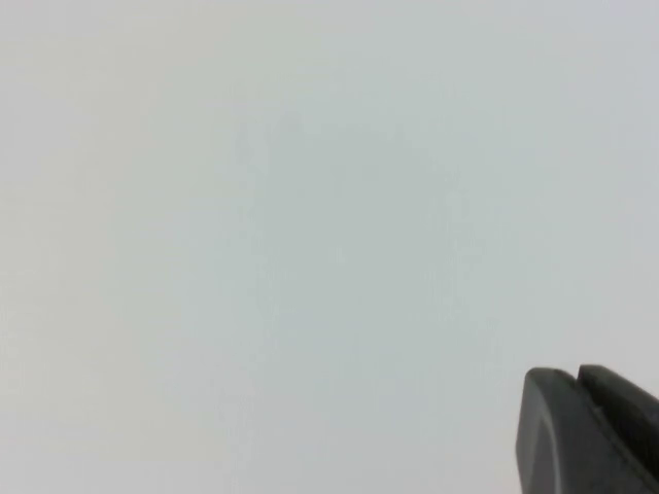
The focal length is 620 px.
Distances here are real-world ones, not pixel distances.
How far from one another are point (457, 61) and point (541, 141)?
7.5 centimetres

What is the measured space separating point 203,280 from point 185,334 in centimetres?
3.9

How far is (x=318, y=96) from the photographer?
406 millimetres

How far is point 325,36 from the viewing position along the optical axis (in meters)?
0.403

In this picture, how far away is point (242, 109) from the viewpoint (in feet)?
1.343

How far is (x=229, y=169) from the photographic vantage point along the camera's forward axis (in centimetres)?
41.3

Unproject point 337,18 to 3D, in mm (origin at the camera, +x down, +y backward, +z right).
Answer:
(-153, -402, 7)

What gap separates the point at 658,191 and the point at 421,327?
175mm

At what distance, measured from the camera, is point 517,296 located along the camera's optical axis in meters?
0.411

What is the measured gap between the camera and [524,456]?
0.111 metres

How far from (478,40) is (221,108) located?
17.1 cm

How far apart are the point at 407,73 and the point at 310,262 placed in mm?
138

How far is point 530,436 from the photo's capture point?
10.7 cm

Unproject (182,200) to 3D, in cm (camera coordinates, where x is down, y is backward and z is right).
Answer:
(-3.7, -41.6, -9.6)

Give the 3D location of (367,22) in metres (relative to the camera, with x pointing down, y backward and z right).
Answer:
(-0.150, -0.401, 0.027)

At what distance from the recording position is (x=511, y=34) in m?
0.398

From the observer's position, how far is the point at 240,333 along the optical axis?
1.384 feet

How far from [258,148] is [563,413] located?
1.122ft
